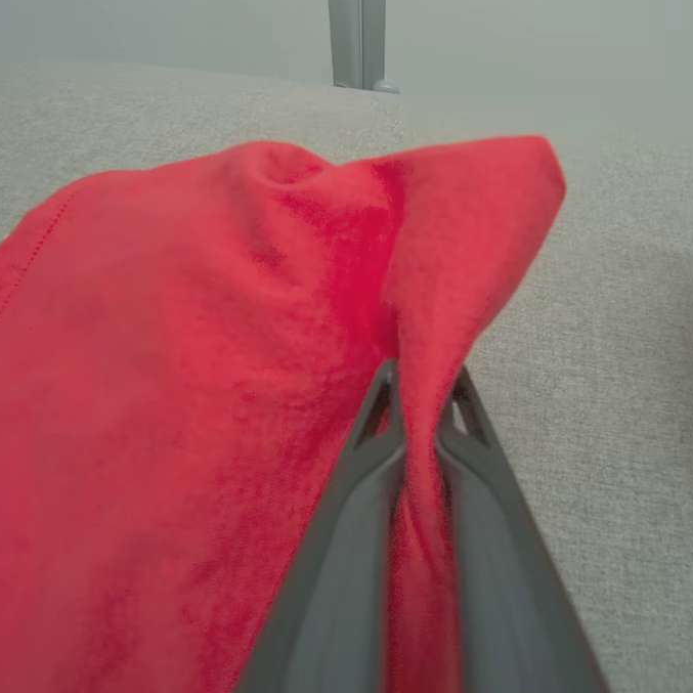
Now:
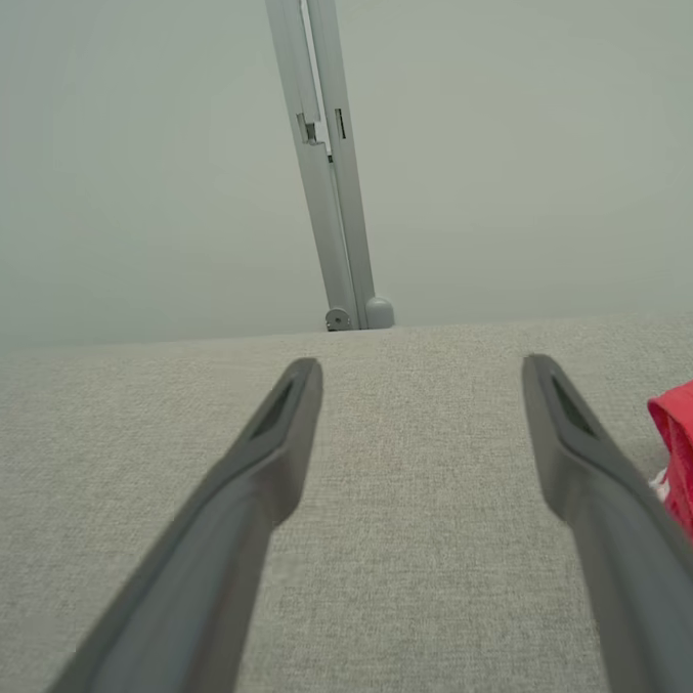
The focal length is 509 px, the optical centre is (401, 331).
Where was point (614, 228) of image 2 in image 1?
[653, 49]
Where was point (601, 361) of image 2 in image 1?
[587, 151]
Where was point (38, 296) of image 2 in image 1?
[23, 13]
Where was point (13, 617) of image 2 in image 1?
out of view
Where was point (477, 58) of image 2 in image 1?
out of view
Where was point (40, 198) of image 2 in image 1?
out of view
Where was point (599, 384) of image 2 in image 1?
[577, 168]
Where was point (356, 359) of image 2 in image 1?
[342, 106]
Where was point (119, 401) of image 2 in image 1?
[95, 101]
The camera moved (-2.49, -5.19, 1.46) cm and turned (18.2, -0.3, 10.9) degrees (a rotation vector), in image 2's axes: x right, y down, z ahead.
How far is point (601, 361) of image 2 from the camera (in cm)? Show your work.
Same point in image 1: (587, 151)
Lens distortion: small
With the camera's turn undone = (587, 151) rotated by (-18.2, 0.3, -10.9) degrees = (557, 289)
Parallax in y = 289 − 361 = -72 px
Pixels from centre = 289 − 331 = -42 px
Depth = (focal length × move down − pixels from centre × move ahead) / parallax = (509 × (-5.19) − (-42) × 1.46) / (-72) = (-2641.71 − (-61.32)) / (-72) = -2580.39 / (-72) = 35.8 cm
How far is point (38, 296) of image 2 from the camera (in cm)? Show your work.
Same point in image 1: (23, 13)
Lens distortion: too large to triangulate
Depth by eye ≈ 76.7 cm
